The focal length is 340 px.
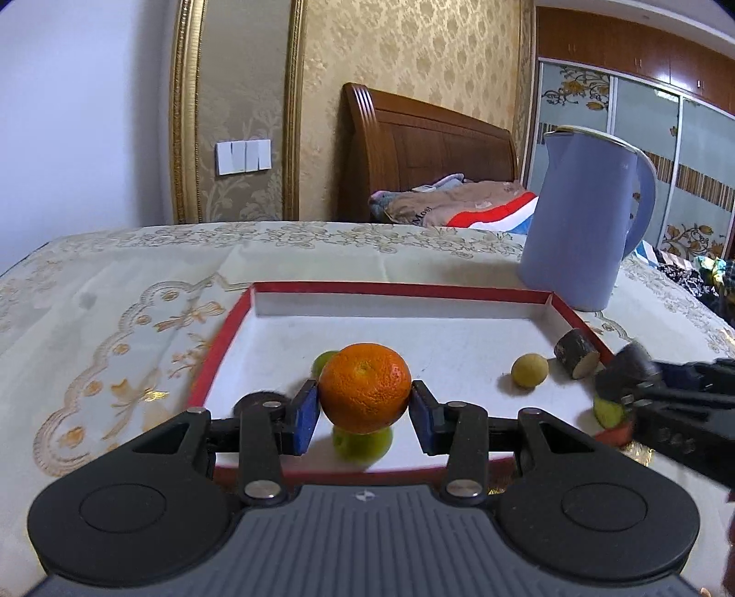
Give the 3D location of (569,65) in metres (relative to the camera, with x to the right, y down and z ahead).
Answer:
(2.100, -2.467, 2.402)

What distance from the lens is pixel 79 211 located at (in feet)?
1.999

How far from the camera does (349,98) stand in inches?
41.74

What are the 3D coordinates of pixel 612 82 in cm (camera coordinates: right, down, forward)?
(246.9, -222.5, 218.8)

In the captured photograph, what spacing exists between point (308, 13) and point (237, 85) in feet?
1.337

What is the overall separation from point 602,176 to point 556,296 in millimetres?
170

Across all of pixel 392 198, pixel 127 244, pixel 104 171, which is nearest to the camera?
pixel 127 244

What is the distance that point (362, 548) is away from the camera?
0.149 feet

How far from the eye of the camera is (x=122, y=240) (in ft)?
1.621

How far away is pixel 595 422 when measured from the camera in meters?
0.218

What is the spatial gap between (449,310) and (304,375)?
0.525 feet

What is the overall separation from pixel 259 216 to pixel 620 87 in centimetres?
362.3

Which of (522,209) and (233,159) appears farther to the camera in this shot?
(522,209)

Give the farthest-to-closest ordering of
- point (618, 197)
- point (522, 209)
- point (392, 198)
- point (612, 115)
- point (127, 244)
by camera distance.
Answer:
1. point (612, 115)
2. point (522, 209)
3. point (392, 198)
4. point (127, 244)
5. point (618, 197)

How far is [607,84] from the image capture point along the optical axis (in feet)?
7.370

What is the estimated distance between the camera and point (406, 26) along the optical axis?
114.5 cm

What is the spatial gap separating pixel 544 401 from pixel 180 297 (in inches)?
14.72

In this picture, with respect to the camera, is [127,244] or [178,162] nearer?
[127,244]

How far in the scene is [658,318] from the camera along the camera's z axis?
0.383 m

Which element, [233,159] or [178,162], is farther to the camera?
[233,159]

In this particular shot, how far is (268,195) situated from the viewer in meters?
0.971

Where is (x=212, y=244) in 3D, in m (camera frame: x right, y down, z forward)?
(-0.235, -0.095, 0.488)

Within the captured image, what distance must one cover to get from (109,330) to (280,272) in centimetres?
21.5
